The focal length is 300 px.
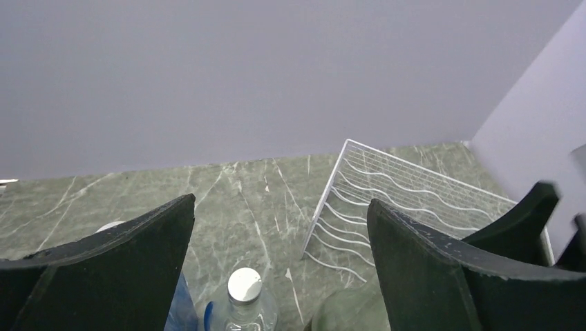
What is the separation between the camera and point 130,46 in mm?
464

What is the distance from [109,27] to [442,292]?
533 mm

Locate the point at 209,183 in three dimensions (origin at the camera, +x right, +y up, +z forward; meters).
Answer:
(-0.180, -0.035, 0.647)

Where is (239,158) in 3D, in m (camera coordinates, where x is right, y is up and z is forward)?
(-0.124, 0.022, 0.704)

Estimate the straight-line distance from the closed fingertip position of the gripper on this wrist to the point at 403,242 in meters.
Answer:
0.066

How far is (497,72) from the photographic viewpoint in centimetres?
70.0

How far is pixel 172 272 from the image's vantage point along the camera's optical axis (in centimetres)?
12.3

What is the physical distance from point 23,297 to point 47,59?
1.782 ft

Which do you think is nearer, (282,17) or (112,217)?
(282,17)

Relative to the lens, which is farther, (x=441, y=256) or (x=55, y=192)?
(x=55, y=192)

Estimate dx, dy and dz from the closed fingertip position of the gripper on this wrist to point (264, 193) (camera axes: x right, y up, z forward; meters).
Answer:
(-0.054, -0.039, 0.501)

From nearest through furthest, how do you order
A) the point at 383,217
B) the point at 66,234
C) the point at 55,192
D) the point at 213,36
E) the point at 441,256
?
the point at 441,256 → the point at 383,217 → the point at 213,36 → the point at 66,234 → the point at 55,192

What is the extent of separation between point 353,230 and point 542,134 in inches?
20.34

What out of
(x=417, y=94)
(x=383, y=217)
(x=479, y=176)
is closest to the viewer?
(x=383, y=217)

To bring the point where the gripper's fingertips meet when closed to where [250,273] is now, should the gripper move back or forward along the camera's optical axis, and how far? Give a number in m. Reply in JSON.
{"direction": "forward", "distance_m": 0.139}

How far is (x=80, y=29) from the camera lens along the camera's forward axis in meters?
0.430

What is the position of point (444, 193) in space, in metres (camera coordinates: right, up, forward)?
(0.296, -0.051, 0.576)

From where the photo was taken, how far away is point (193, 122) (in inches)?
23.59

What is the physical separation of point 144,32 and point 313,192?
43.8 cm

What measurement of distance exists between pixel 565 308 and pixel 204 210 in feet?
1.970

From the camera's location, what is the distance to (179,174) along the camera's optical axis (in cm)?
65.3

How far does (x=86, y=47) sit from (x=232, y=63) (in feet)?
0.728

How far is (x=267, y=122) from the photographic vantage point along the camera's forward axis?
64.6 cm

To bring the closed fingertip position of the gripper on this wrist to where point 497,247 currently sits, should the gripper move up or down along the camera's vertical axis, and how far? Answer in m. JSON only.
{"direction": "down", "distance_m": 0.047}

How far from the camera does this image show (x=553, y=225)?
693mm

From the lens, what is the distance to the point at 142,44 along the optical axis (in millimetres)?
466

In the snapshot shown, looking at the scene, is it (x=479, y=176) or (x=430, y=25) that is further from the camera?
(x=479, y=176)
